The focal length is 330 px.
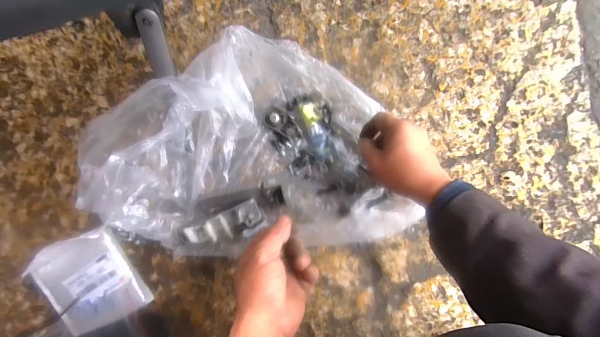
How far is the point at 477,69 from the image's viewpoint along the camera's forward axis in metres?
0.476

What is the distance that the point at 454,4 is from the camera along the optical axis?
1.576 feet

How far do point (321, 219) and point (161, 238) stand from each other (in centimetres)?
22.4

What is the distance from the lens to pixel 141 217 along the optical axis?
438mm

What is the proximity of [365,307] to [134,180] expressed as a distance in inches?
14.46

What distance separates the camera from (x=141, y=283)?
47.9 centimetres

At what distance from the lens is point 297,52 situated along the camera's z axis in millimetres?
406

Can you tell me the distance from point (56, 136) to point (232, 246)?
313 mm

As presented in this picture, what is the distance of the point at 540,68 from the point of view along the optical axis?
0.473 m

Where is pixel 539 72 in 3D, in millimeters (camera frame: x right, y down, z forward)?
(345, -139, 474)

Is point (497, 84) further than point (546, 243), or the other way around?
point (497, 84)

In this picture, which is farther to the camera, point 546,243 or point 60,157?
point 60,157

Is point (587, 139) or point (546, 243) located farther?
point (587, 139)

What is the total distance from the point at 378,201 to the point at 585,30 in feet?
1.273

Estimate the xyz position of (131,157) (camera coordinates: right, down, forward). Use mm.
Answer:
(-220, -15, 430)

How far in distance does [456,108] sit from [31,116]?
63.5 cm

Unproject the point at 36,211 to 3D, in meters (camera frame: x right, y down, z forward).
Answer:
(-0.391, 0.064, 0.489)

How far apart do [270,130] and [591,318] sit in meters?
0.385

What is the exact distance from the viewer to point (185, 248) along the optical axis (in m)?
0.460

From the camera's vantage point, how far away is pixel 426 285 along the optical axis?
1.556 ft

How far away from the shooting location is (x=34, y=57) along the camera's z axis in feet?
1.639
